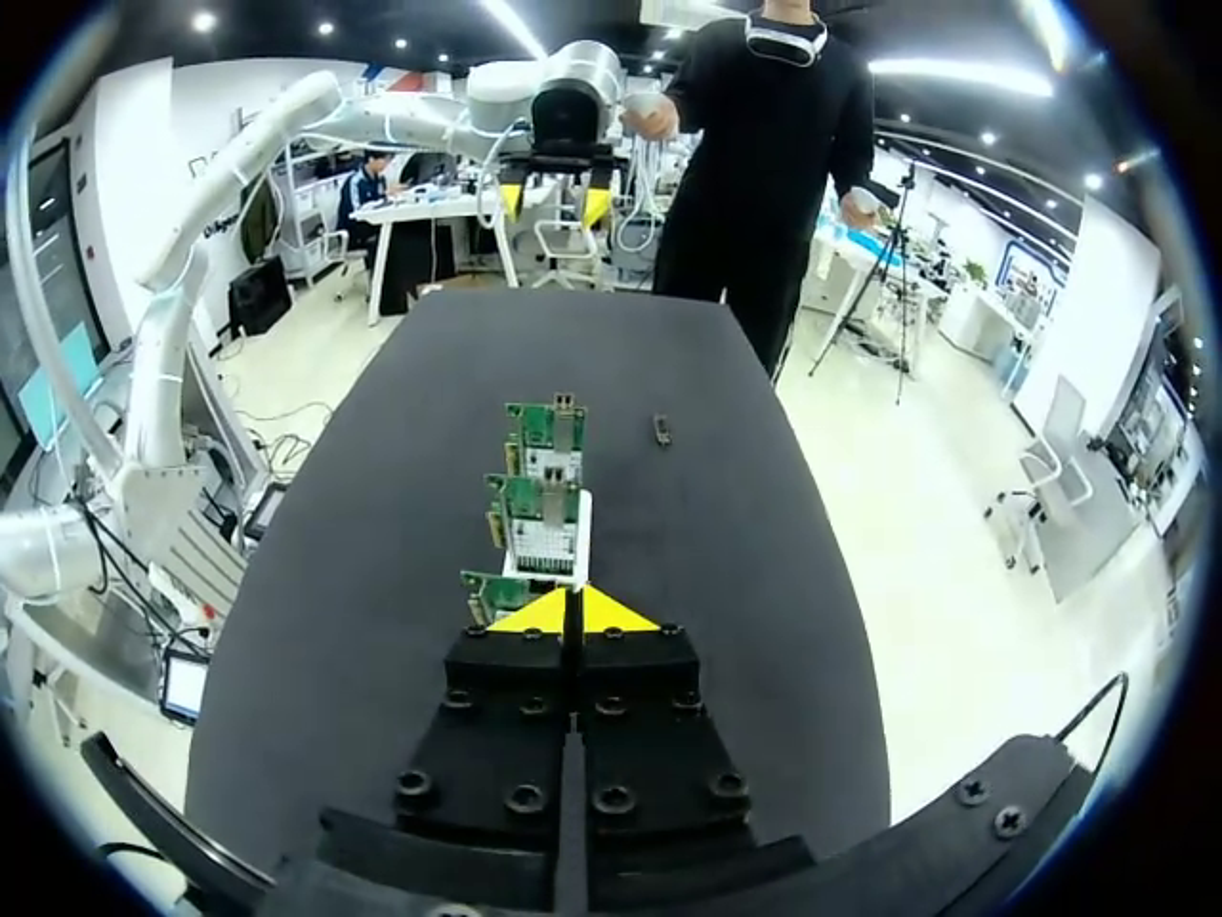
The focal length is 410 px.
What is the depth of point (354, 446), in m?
0.479
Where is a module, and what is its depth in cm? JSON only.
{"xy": [545, 440], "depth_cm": 33.6}
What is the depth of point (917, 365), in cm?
227.3
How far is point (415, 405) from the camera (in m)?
0.539
